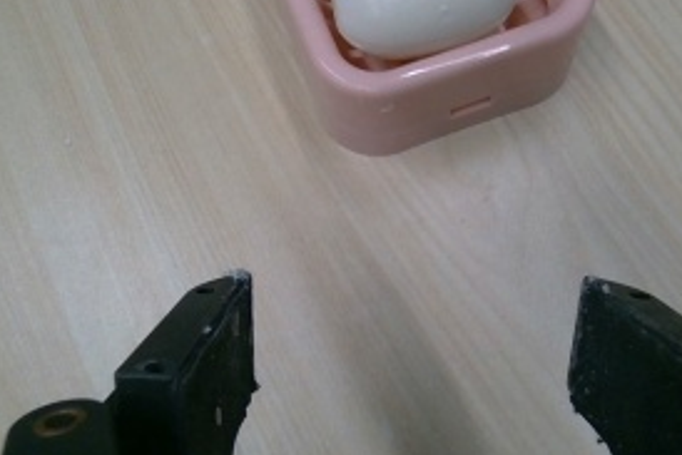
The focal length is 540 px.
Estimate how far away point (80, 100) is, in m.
0.185
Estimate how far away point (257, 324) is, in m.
0.164
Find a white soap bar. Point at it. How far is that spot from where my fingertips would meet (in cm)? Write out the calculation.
Where the fingertips would meet: pixel (402, 312), depth ≈ 11.2 cm
White soap bar: pixel (409, 16), depth ≈ 14.1 cm
Forward = object depth − fingertip depth = 14.1 − 11.2 = 2.9 cm
Right of the fingertips ≈ 0.4 cm
Down from the fingertips ≈ -7.5 cm
Straight-line distance = √(forward² + right² + down²) = √(2.9² + 0.4² + (-7.5)²) = 8.1 cm
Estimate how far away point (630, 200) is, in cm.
16.8
